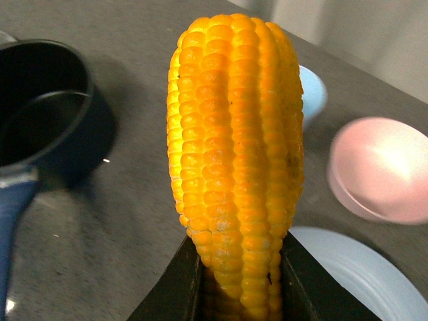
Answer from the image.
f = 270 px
**Question:** my fingertips and the corn at <234, 153>, less than 6cm apart? Return a boolean.
**Answer:** true

